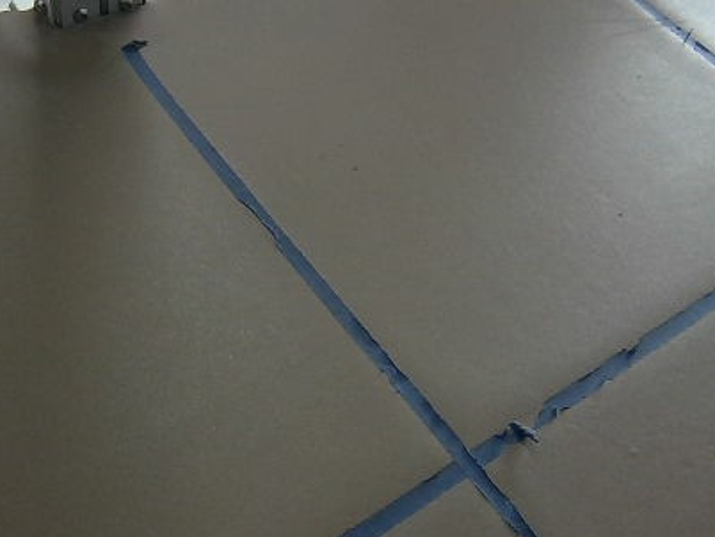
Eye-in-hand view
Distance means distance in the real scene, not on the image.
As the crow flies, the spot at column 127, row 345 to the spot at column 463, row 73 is 31.9 centimetres.
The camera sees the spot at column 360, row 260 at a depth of 47.6 centimetres.
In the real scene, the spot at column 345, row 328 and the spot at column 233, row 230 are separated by 8.7 centimetres, point to point.
